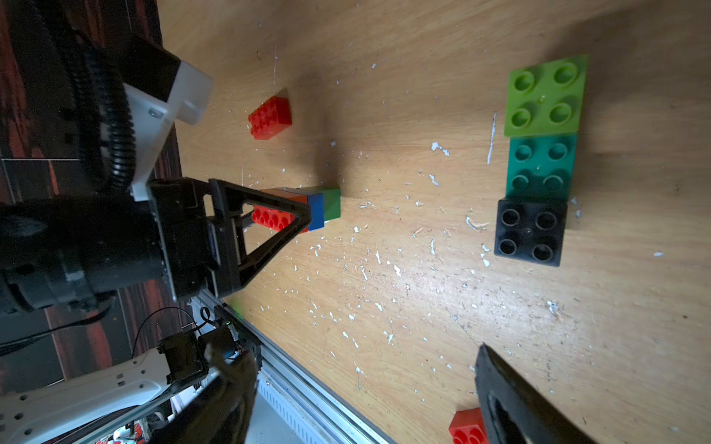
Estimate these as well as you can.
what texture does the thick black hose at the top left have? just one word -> ribbed
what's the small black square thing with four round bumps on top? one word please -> brick
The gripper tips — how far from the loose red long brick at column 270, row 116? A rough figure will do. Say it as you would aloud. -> twenty-nine centimetres
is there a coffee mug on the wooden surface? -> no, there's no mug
